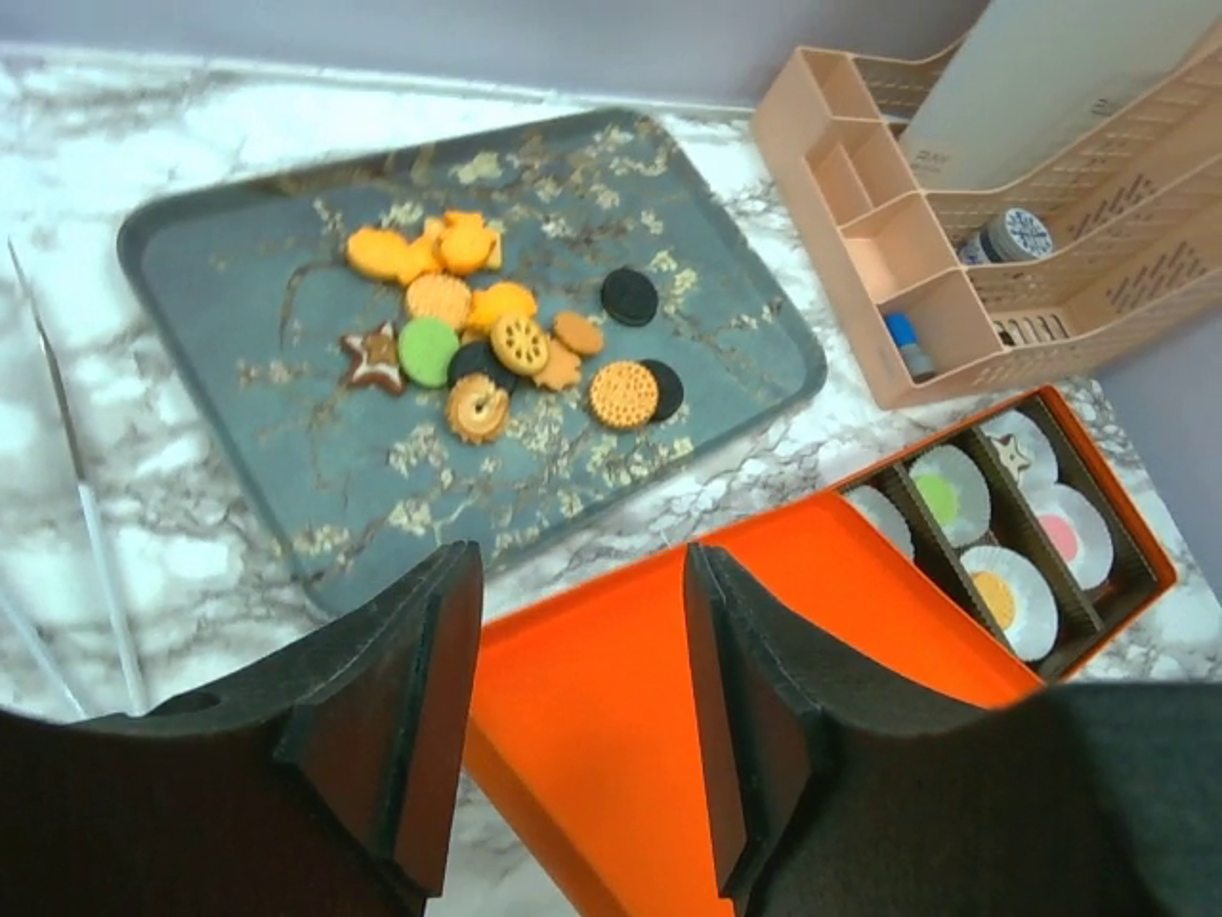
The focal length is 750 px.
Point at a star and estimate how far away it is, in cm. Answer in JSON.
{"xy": [375, 354], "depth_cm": 46.7}
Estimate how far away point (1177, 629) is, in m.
0.690
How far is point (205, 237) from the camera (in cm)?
47.4
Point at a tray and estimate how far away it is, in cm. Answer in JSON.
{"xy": [363, 482], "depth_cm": 45.1}
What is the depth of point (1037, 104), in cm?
66.4
